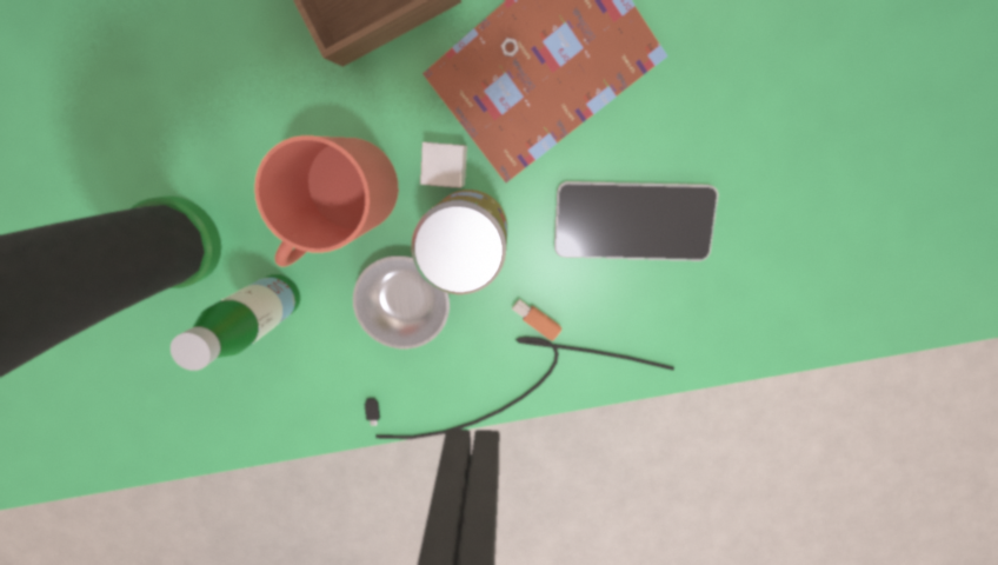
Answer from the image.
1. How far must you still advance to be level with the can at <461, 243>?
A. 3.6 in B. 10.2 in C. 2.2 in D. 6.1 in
B
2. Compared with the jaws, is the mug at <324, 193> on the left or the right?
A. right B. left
B
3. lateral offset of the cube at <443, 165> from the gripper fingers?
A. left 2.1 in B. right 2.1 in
A
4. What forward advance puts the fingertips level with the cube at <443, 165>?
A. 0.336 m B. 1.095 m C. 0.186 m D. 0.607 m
A
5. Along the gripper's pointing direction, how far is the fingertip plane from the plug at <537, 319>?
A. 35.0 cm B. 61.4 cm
A
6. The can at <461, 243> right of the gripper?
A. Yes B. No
B
